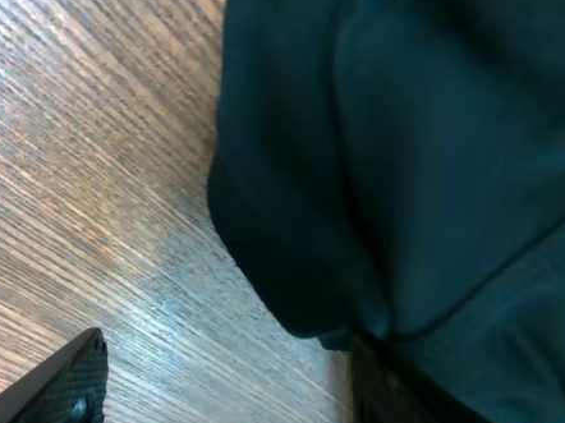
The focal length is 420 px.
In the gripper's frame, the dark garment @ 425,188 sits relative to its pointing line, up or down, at 2.9 cm up.
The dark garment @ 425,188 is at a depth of 10.5 cm.
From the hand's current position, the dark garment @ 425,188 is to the right.
